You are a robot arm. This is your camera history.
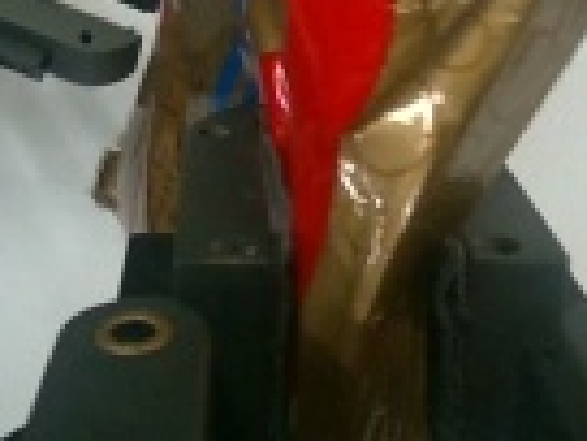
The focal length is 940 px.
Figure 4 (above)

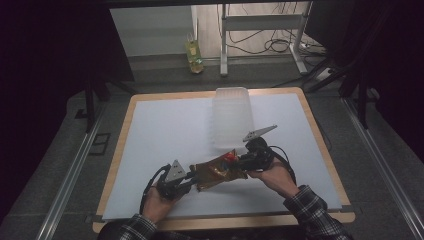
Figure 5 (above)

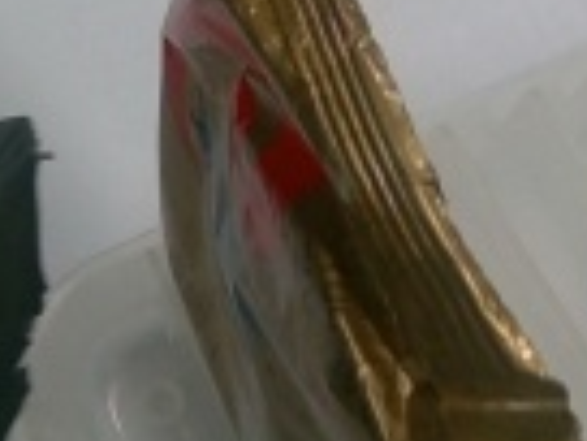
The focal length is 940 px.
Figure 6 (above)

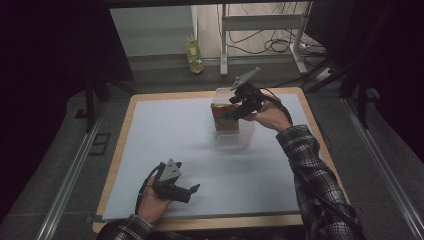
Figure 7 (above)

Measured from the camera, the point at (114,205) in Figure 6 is 11 inches away.
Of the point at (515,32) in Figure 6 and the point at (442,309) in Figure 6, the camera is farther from the point at (515,32) in Figure 6.
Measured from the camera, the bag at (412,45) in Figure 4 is 3 inches away.
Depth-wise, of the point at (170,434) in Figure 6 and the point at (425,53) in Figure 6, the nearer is the point at (170,434) in Figure 6.
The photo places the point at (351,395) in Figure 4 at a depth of 3 inches.
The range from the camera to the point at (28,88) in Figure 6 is 12 inches.
